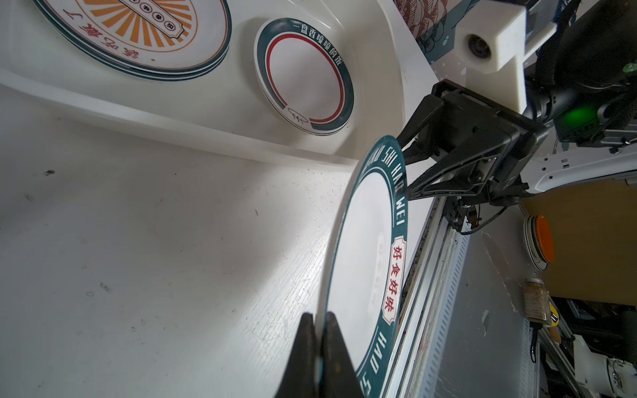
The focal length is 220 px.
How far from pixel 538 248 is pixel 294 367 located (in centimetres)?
100.0

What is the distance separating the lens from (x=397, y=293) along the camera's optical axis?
0.217 metres

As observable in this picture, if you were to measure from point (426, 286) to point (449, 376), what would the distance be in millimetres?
164

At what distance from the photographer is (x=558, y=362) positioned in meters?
0.706

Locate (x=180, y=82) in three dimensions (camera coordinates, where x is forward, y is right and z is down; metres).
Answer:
(0.271, -0.165, -0.126)

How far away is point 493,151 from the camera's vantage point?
0.178 meters

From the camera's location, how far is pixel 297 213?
33.0 cm

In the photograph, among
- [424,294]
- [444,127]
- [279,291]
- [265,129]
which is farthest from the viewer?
[424,294]

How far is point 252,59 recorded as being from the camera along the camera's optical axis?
13.04 inches

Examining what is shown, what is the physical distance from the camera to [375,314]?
0.187 metres

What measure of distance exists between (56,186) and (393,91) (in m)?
0.444

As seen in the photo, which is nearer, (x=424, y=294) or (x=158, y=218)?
(x=158, y=218)

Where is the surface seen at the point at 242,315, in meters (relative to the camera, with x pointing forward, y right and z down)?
(0.263, -0.088, 0.133)

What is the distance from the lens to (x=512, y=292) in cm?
66.1

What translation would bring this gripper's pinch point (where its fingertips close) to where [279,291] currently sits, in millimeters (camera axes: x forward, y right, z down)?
(199, -48, 68)

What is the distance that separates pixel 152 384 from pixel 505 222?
939 mm

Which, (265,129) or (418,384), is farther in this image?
(418,384)

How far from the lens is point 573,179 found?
40.5 centimetres

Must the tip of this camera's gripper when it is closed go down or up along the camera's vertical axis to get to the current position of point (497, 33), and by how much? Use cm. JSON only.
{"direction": "up", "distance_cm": 14.3}

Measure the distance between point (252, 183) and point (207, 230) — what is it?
0.255ft

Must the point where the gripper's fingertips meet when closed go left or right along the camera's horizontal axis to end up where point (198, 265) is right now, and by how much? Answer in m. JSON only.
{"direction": "left", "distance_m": 0.132}

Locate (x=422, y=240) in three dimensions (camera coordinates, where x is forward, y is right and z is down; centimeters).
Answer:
(48.8, 22.8, 9.4)

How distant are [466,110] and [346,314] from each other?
0.185m

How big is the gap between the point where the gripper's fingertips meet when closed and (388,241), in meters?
0.127

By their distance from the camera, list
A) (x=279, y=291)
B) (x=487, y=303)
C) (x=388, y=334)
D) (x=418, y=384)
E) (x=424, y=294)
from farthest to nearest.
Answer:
1. (x=487, y=303)
2. (x=424, y=294)
3. (x=418, y=384)
4. (x=279, y=291)
5. (x=388, y=334)

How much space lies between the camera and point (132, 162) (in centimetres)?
23.5

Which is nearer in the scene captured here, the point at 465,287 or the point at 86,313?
the point at 86,313
